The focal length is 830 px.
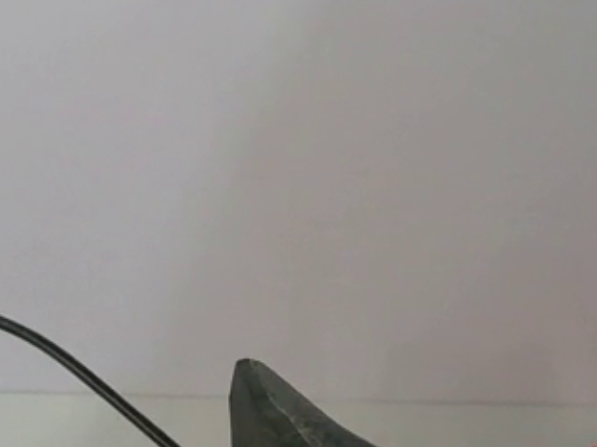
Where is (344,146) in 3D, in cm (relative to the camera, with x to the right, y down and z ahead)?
(3.1, -5.6, 63.8)

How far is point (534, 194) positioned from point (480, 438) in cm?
19.7

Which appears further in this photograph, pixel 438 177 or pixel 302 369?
pixel 302 369

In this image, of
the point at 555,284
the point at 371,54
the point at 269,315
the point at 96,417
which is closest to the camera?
the point at 371,54

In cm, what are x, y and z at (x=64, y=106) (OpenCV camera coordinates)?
(-19.6, -10.0, 68.2)

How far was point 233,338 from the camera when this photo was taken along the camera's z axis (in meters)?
0.759

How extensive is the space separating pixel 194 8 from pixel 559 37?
24.1 centimetres

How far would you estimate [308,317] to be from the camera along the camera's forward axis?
0.726m

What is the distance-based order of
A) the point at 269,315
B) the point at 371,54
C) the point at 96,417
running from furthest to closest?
the point at 96,417 > the point at 269,315 > the point at 371,54

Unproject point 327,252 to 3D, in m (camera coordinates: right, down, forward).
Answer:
(0.020, 0.024, 0.688)

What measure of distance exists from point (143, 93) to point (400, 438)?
358 mm

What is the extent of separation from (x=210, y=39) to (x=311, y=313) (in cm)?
24.7

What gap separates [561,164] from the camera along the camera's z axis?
1.993ft

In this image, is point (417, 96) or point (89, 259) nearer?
point (417, 96)

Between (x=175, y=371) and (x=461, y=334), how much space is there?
27.1cm

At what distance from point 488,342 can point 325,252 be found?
0.473ft

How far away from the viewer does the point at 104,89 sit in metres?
0.664

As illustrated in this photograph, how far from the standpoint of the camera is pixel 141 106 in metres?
0.664

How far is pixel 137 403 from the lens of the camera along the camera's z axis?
81.4cm

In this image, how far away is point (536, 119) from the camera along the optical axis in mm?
596

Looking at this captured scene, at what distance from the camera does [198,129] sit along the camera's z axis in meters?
0.661

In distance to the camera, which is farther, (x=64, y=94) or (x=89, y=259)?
(x=89, y=259)

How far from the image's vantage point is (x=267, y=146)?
653 millimetres
